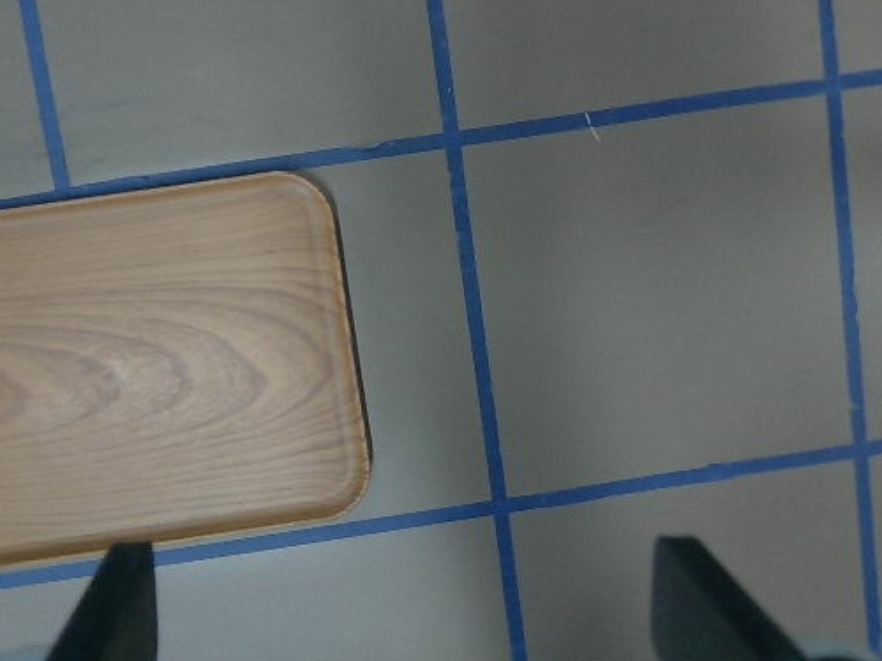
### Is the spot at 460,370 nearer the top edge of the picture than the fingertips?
yes

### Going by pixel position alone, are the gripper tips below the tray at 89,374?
yes

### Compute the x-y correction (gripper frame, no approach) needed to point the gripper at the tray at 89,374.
left: 17.1 cm, down: 5.1 cm

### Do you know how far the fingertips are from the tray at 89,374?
39.7 cm

